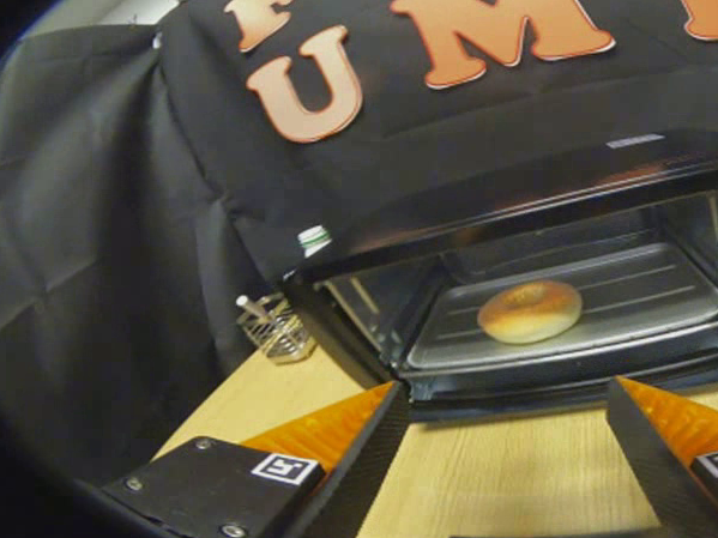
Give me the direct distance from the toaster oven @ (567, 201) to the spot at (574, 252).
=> 19.9 cm.
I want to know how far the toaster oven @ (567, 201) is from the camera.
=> 16.7 cm.
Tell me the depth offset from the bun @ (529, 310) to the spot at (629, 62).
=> 21.1 cm.
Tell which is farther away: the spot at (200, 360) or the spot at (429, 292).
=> The spot at (200, 360).
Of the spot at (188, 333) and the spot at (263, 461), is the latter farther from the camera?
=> No.
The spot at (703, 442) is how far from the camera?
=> 6.4 cm.
